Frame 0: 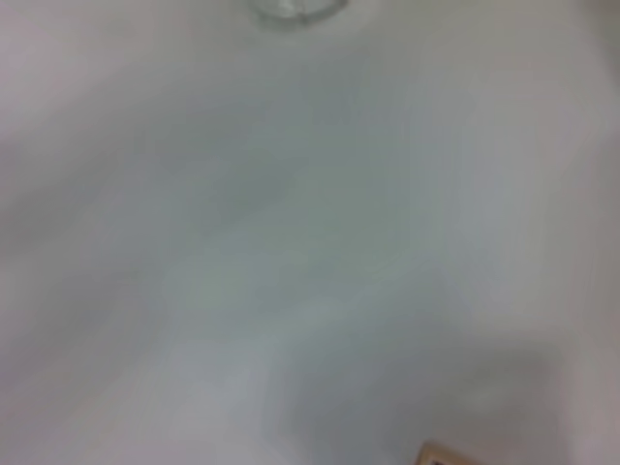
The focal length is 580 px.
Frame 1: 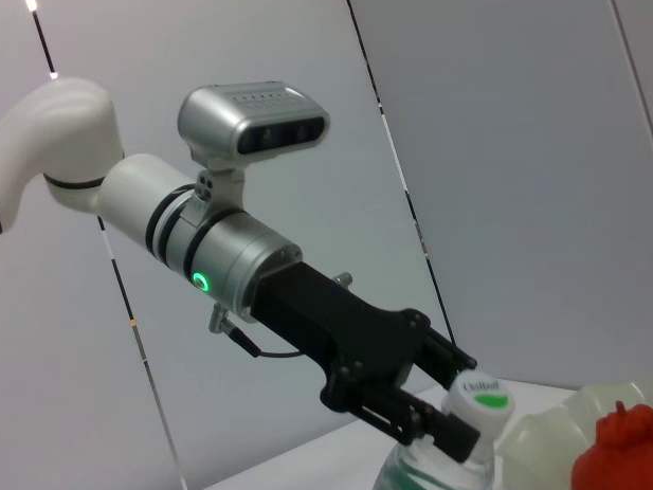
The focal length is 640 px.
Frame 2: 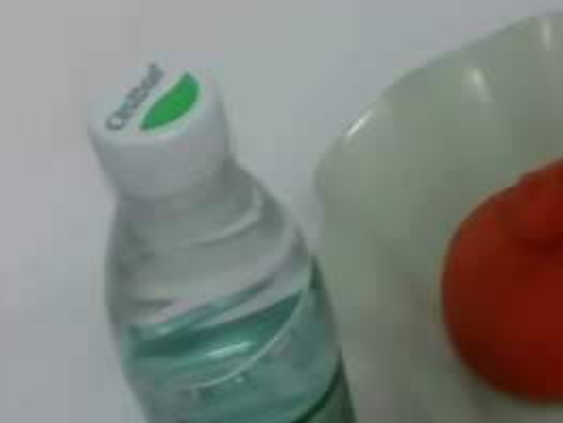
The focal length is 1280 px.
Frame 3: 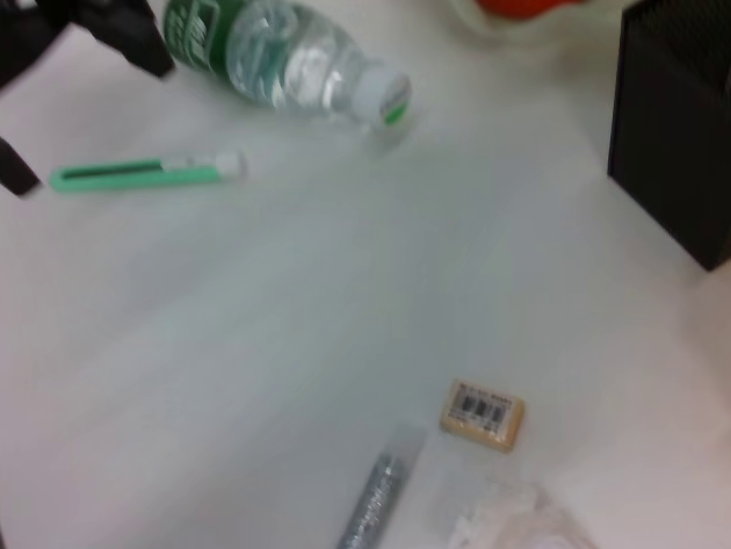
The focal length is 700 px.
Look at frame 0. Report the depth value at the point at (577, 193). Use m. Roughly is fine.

About 0.21 metres

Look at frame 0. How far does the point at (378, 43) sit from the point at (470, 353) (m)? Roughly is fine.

About 0.12 metres

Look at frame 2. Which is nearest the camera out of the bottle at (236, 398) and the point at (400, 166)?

The bottle at (236, 398)

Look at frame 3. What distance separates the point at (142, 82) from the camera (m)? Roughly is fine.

About 0.47 metres

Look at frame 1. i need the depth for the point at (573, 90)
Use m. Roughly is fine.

About 0.60 metres

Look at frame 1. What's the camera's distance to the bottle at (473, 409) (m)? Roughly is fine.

About 0.36 metres

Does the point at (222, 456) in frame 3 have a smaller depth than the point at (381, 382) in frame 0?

No

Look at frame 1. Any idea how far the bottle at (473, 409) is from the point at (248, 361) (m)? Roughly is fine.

About 0.52 metres

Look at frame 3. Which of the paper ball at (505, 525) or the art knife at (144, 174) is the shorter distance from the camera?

The paper ball

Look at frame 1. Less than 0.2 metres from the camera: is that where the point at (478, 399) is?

No

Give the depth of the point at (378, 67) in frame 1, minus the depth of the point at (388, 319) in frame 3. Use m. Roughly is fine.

0.54 metres

